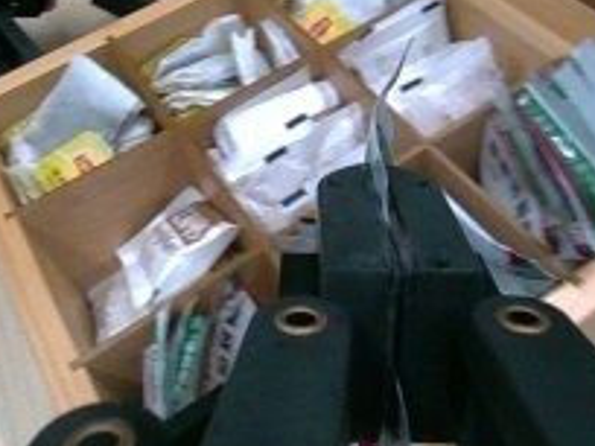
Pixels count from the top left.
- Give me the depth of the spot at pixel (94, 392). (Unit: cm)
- Roughly 19.4 cm
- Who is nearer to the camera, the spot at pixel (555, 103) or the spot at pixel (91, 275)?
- The spot at pixel (555, 103)
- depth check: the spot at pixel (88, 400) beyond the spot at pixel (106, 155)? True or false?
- False
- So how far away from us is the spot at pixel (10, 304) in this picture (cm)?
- Roughly 30.1 cm
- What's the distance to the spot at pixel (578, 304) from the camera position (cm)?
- Roughly 18.9 cm
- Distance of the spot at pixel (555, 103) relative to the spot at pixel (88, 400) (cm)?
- Roughly 18.3 cm
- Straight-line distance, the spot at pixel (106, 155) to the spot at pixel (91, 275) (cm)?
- Roughly 5.3 cm
